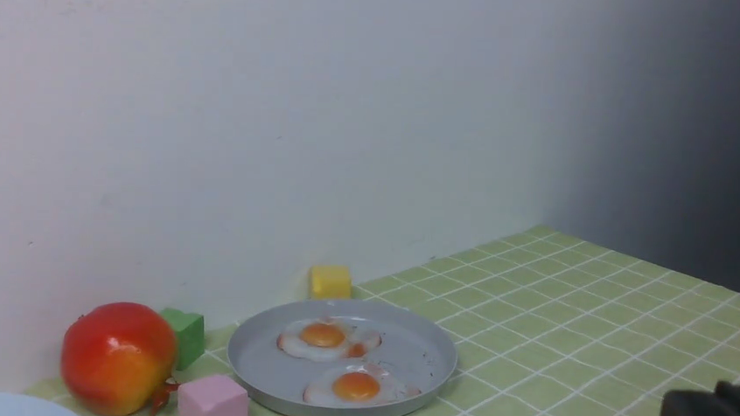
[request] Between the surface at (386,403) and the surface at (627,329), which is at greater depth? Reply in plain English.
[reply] It's the surface at (627,329).
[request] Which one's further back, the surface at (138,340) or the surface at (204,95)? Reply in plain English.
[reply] That would be the surface at (204,95).
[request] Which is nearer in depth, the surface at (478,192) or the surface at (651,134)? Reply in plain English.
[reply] The surface at (478,192) is closest.
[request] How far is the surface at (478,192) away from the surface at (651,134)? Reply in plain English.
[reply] approx 15.8 inches
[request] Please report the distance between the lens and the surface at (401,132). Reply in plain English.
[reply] I'd say 31.6 inches.
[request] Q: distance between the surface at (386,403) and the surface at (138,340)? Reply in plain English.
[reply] That's roughly 7.0 inches.
